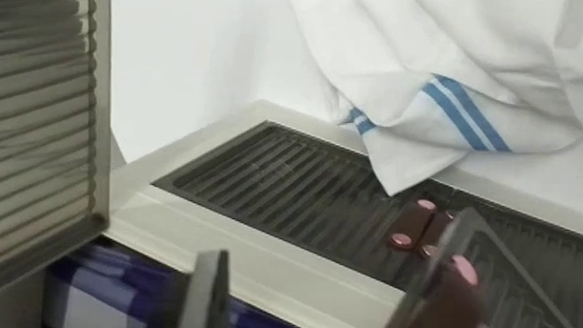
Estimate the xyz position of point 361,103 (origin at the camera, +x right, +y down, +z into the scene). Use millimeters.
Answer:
(59, -51, 594)

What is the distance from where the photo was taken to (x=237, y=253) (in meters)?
0.461

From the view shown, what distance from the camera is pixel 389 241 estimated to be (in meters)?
0.522

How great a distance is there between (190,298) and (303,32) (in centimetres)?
53.6

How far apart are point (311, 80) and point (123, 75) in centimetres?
24.7

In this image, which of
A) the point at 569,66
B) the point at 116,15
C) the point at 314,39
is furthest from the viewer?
the point at 116,15

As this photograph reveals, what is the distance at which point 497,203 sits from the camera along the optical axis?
632 millimetres

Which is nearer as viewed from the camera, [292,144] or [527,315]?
[527,315]

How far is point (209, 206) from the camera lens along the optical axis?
20.34 inches

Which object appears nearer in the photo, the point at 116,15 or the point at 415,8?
the point at 415,8

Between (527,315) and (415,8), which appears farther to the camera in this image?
(415,8)

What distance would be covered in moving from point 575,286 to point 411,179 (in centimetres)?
16.1

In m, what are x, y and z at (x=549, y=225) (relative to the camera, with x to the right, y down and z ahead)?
(0.225, 0.054, 0.610)

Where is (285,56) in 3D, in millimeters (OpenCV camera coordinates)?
(-7, -111, 732)

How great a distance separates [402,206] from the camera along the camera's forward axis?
0.588 m

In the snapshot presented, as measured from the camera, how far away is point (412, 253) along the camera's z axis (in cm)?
51.4

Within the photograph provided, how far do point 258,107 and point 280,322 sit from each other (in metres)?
0.341

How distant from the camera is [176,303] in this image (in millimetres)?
137

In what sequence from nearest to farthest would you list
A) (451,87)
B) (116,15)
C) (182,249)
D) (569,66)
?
(182,249)
(569,66)
(451,87)
(116,15)

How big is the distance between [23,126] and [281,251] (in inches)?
7.20

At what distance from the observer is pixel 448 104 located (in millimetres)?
578

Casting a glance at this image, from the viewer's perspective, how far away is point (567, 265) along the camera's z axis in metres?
0.550

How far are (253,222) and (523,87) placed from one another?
240mm
